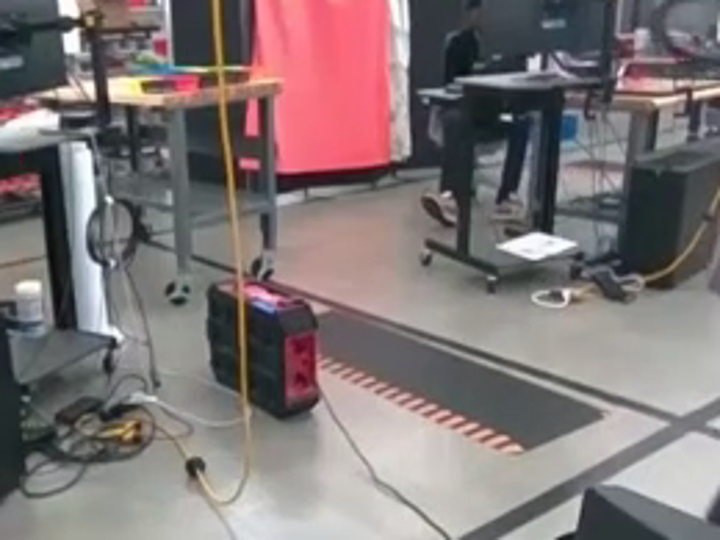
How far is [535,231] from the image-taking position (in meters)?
4.95

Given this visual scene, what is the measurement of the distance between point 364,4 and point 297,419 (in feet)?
11.26

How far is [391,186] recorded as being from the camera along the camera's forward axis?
638.7 cm

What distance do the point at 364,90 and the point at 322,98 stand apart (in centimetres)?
27.4

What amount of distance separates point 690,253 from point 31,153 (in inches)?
121.06

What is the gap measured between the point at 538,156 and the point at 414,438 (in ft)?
7.12

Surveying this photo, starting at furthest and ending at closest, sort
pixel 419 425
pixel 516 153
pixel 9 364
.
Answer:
pixel 516 153 → pixel 419 425 → pixel 9 364

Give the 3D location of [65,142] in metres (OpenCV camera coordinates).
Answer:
(-1.072, -0.466, 3.188)

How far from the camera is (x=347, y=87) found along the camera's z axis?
5896 millimetres

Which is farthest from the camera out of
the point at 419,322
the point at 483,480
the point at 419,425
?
the point at 419,322

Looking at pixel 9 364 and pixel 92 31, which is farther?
pixel 92 31

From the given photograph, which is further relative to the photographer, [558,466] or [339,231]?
[339,231]

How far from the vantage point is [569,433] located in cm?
304.5

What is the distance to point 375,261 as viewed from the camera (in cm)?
491.5

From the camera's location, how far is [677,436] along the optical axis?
9.965 feet

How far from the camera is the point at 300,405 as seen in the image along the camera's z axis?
10.221 feet

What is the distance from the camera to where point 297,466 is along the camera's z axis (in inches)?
109.97

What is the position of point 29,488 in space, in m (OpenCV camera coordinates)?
(-1.023, 0.674, 2.611)

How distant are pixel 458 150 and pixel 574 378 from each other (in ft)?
5.02

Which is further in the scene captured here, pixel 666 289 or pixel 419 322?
pixel 666 289

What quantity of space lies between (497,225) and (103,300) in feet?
7.89

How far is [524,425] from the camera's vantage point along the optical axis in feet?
10.19

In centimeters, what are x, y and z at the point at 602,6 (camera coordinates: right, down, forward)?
(93.5, -103.6, 391.7)
